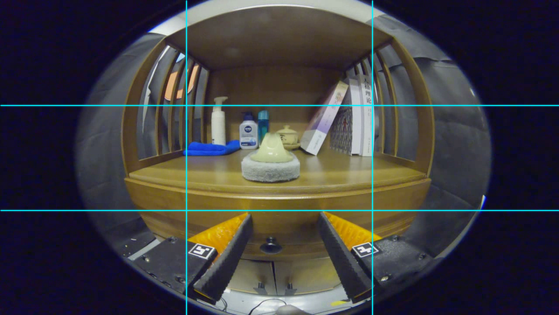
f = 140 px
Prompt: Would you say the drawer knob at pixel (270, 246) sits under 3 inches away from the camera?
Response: No.

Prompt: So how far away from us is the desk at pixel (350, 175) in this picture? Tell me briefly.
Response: 7.4 inches, roughly.

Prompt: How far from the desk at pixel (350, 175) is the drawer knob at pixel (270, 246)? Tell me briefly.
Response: Roughly 5.9 inches in a straight line.

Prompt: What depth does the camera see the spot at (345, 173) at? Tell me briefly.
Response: Close to 7.8 inches.

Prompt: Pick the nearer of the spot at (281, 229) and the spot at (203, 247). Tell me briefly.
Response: The spot at (203, 247).

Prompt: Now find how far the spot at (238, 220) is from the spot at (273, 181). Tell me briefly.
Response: Straight line: 2.6 inches.

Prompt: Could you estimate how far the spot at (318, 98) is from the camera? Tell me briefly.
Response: The camera is 18.1 inches from the spot at (318, 98).

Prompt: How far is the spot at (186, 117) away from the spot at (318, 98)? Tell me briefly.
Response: About 18.3 inches, straight-line.

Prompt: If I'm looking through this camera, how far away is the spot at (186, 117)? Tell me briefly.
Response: The camera is 14.6 inches from the spot at (186, 117).

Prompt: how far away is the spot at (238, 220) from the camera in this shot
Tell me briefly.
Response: 5.1 inches.

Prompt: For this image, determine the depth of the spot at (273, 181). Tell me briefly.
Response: About 6.6 inches.

